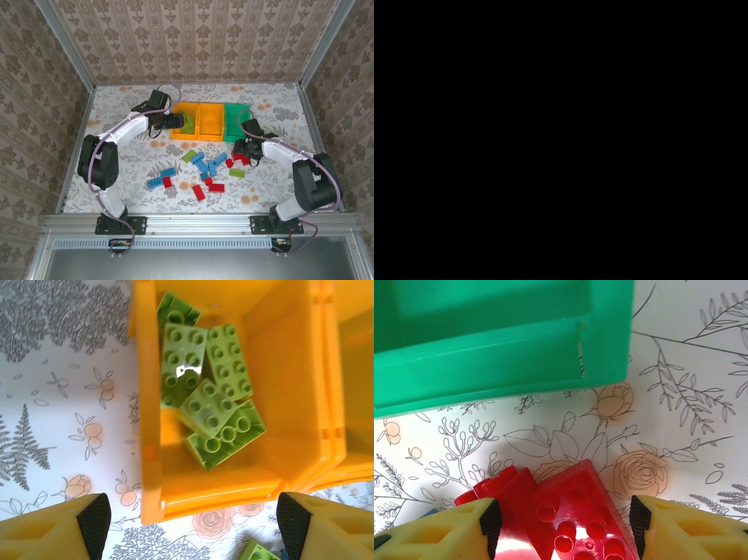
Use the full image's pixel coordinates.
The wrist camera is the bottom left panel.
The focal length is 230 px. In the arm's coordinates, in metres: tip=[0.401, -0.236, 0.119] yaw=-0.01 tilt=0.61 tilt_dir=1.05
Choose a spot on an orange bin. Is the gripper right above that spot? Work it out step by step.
Orange bin: pixel (286, 397)
Where the gripper would land: (153, 470)
Offset right in the image ≈ 0.092 m
Offset up in the image ≈ 0.056 m
Image right, in the arm's axes = (cos(yaw), sin(yaw)) = (cos(-0.01), sin(-0.01)) = (1.000, -0.010)
Image up, in the arm's axes = (-sin(yaw), cos(yaw)) = (0.010, 1.000)
Move = offset right × image right + offset up × image up = 0.092 × (1.000, -0.010) + 0.056 × (0.010, 1.000) = (0.093, 0.055) m
Target = tip + move = (0.401, -0.236) + (0.093, 0.055) = (0.494, -0.181) m
Length of the move = √(0.093² + 0.055²) = 0.108 m
Lined up (within 0.02 m)? 0.108 ≥ 0.02, so no
